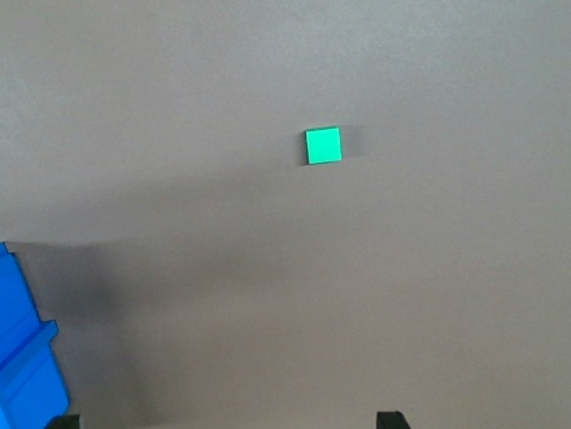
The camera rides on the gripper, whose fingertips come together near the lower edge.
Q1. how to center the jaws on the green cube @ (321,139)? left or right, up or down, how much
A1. right 7.7 cm; up 12.1 cm

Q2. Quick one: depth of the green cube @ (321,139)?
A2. roughly 54.0 cm

